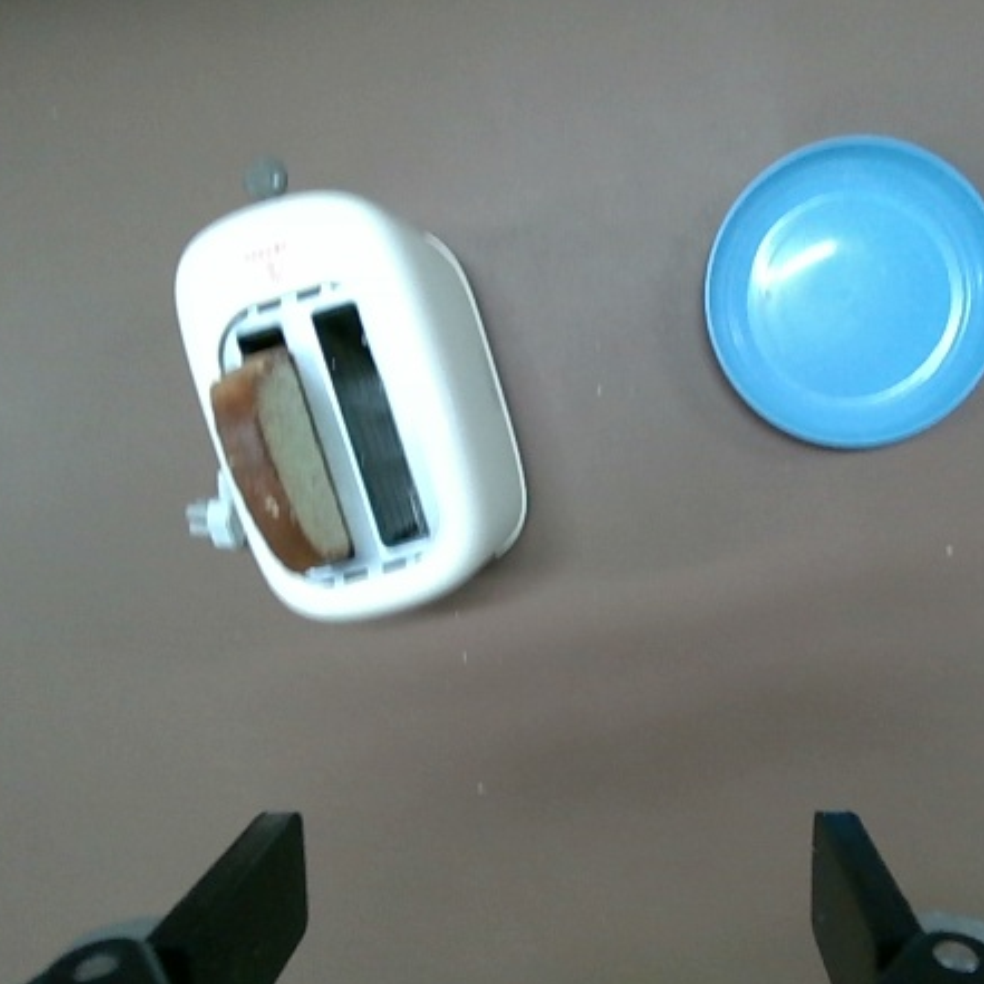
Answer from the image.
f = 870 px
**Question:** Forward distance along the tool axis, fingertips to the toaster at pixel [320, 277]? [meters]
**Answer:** Along the gripper's pointing direction, the toaster at pixel [320, 277] lies ahead of the fingertips by 0.289 meters.

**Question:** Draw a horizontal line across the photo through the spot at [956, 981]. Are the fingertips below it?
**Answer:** Nope.

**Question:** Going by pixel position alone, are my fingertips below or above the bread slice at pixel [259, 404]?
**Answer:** In the image, the fingertips are below the bread slice at pixel [259, 404].

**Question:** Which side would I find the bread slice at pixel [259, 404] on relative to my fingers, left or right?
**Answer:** Relative to the end effector, the bread slice at pixel [259, 404] falls on the left.

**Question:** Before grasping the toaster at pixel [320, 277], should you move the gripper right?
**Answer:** nope

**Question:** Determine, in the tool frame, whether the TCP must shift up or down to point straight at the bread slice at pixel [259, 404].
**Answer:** To aim directly at the bread slice at pixel [259, 404], the end effector must shift, in its own frame, up.

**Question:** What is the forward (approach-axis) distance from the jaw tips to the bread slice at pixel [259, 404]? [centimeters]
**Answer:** Along the gripper's pointing direction, the bread slice at pixel [259, 404] lies ahead of the fingertips by 23.5 centimeters.

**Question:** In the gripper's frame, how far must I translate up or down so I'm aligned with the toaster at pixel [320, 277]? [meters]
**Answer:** The up/down offset of the toaster at pixel [320, 277] from the tool axis, in the gripper's own frame, is 0.153 meters up.

